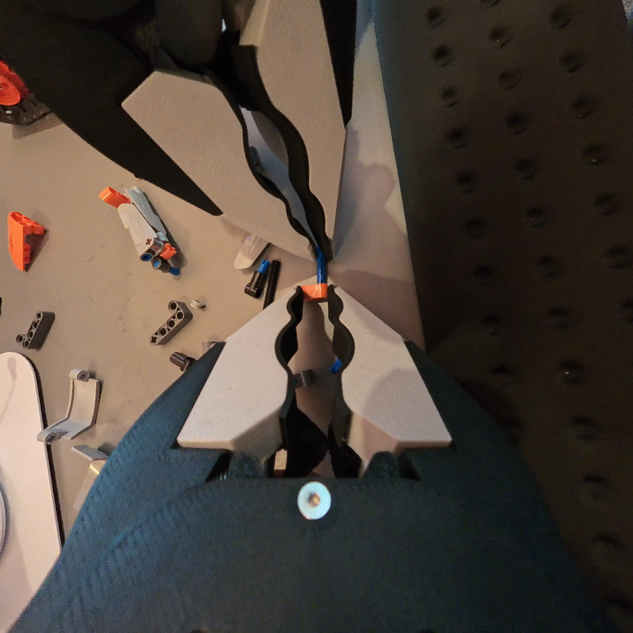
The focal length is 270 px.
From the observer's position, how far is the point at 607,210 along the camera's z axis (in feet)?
0.35

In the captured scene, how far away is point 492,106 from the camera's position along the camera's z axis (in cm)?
12.1

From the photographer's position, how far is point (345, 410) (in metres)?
0.07

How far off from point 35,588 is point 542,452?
32.7cm

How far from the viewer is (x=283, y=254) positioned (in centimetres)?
16.4

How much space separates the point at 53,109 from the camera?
2.58 inches

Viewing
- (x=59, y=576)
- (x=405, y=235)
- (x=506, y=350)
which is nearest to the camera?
(x=59, y=576)

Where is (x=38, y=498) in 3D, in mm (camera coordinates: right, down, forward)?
(-199, 131, 191)

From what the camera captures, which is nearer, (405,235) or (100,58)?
(100,58)

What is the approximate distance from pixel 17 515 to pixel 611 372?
0.37 m

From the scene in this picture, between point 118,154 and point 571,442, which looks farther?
point 571,442

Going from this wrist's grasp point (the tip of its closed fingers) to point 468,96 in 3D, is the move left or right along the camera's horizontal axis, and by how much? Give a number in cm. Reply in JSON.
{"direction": "right", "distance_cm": 7.1}

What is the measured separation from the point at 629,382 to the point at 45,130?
1.340 ft

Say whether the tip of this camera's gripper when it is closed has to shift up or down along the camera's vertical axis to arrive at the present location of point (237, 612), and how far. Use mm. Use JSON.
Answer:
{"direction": "down", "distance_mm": 57}

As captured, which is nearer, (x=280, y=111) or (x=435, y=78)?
(x=280, y=111)

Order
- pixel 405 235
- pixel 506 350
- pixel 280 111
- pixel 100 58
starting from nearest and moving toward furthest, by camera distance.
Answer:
1. pixel 100 58
2. pixel 280 111
3. pixel 506 350
4. pixel 405 235

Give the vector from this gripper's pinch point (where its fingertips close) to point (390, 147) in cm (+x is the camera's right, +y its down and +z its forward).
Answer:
(4.3, -8.2, 0.1)

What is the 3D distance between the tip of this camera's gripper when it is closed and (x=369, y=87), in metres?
0.12

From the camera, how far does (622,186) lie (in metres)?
0.11

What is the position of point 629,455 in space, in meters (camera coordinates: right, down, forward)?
(0.119, 0.053, 0.101)

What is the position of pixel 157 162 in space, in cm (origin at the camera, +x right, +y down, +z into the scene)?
(-4.9, -4.8, 8.2)

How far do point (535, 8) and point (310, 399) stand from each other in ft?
0.71

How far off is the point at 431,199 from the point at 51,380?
0.29 metres

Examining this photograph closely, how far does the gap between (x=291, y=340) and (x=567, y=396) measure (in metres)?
0.11

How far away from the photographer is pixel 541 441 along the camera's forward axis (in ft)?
0.35

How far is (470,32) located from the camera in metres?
0.13

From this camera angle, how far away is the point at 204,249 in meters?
0.18
